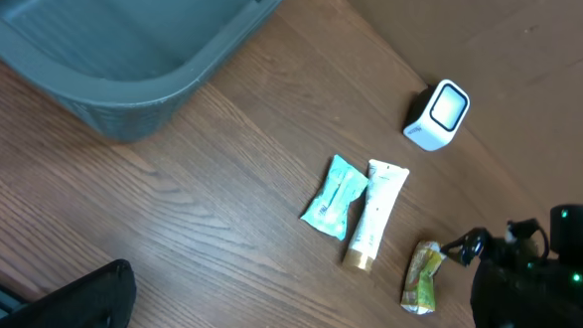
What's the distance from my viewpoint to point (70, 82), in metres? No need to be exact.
0.26

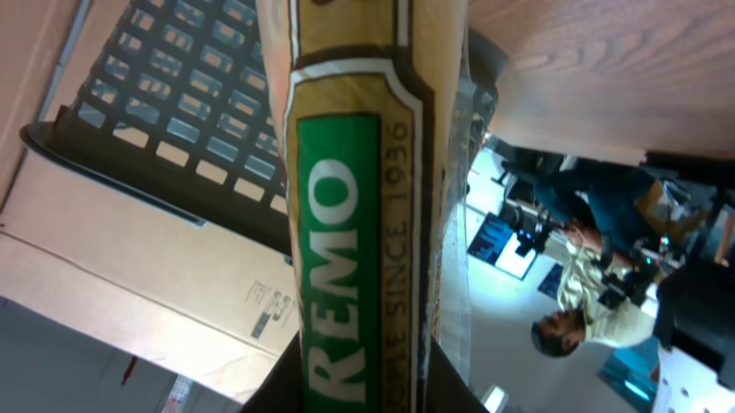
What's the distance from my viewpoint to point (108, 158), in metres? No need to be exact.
0.32

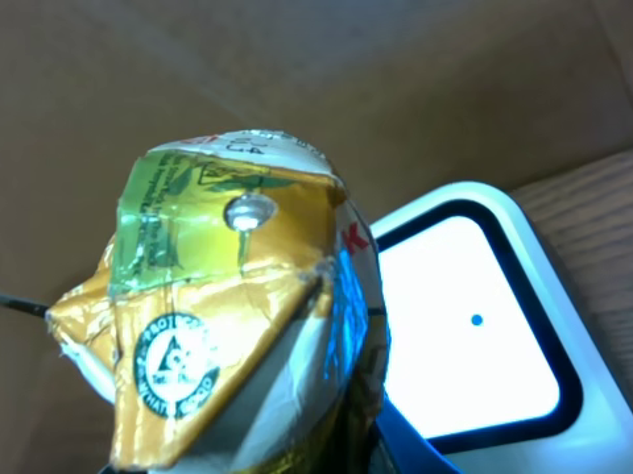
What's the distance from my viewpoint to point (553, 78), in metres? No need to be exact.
0.19

